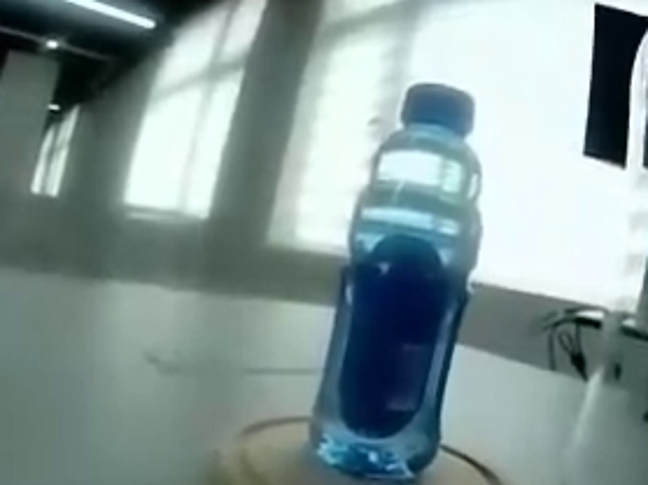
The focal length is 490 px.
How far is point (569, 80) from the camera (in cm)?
139.0
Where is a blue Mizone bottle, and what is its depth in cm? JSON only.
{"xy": [399, 306], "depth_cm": 23.4}
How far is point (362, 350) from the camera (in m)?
0.241
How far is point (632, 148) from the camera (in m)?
0.859
